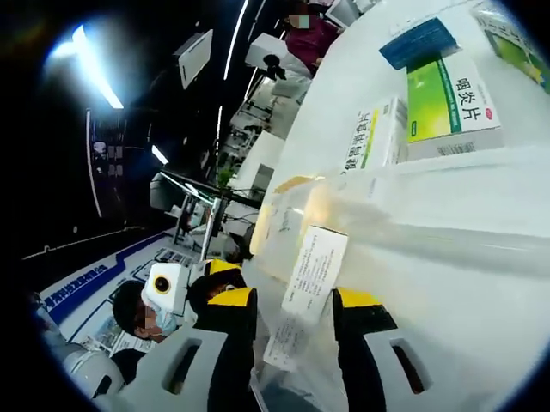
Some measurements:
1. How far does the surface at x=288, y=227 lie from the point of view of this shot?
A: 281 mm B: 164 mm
A
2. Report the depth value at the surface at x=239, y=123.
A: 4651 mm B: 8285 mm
A
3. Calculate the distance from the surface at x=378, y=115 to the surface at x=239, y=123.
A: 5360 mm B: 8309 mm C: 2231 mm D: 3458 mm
A
